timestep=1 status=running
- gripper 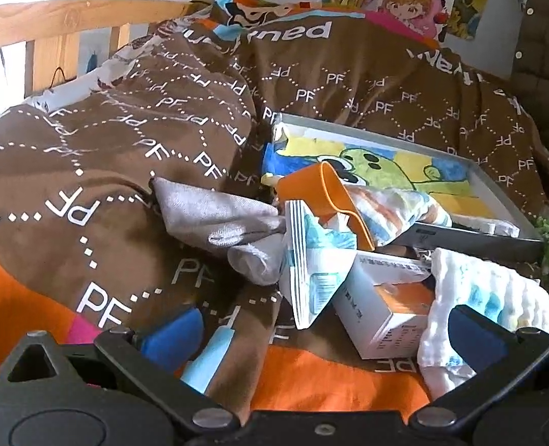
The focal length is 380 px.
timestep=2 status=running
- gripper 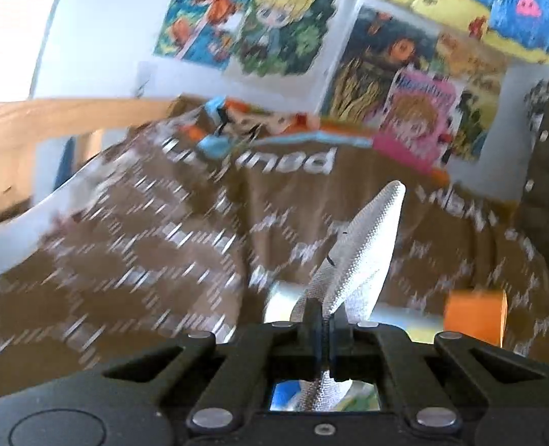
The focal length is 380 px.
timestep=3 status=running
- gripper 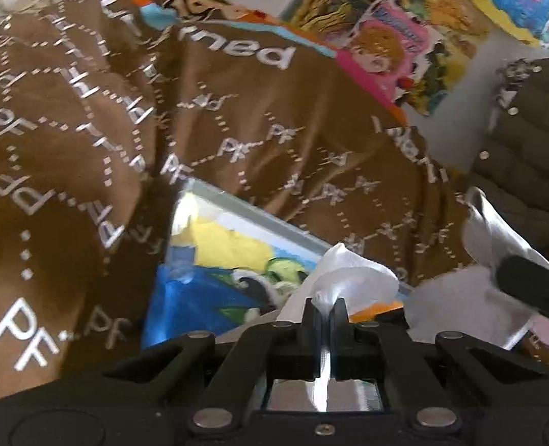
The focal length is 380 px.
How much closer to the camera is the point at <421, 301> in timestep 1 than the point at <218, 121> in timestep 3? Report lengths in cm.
17.0 cm.
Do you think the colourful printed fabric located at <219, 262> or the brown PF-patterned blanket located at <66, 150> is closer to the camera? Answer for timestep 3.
The brown PF-patterned blanket.
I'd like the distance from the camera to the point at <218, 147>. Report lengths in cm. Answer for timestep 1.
40.9 cm.
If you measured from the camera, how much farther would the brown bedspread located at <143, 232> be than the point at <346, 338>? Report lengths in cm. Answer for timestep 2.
31.9 cm.
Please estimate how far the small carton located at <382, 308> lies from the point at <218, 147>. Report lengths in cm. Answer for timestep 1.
25.5 cm.
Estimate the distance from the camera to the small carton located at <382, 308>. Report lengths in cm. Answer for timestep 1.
24.0 cm.
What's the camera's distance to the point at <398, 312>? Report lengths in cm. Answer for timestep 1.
23.5 cm.
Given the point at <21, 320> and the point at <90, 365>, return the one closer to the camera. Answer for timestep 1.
The point at <90, 365>.
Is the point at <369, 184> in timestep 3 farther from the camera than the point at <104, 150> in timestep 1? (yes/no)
Yes.
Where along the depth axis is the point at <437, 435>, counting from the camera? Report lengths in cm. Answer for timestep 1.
5.3 cm.
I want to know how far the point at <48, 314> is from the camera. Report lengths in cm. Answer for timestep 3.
14.9 cm.
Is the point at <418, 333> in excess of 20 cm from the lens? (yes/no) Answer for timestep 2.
Yes.
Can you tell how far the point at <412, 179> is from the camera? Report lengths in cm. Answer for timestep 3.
60.5 cm.
